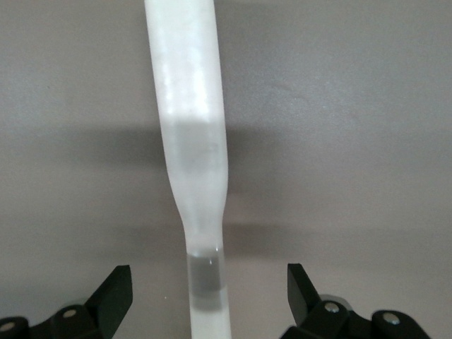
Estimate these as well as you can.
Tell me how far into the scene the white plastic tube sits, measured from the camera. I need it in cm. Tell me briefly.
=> Estimated at 15.0cm.
